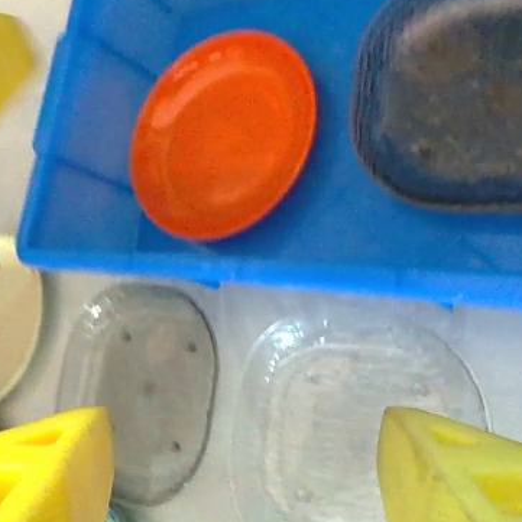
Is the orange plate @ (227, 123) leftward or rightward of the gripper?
Left
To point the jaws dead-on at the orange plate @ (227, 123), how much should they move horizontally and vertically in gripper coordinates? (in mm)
Left by 12 mm and down by 40 mm
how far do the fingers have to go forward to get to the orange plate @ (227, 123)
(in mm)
325 mm
